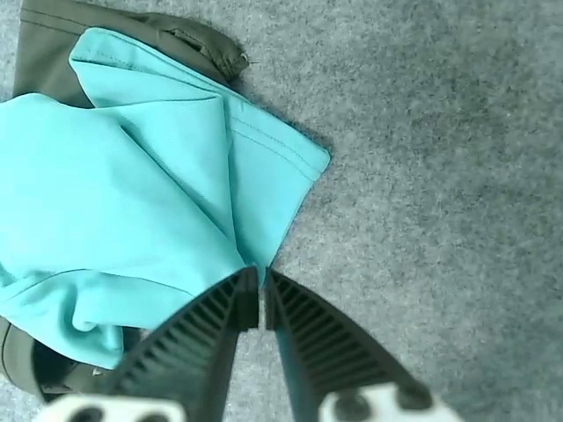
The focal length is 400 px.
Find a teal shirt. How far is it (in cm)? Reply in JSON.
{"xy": [139, 198], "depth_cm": 18.6}
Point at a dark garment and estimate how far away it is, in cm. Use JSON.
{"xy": [54, 24], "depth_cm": 20.8}
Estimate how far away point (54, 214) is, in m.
0.183
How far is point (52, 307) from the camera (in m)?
0.200
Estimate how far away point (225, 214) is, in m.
0.206
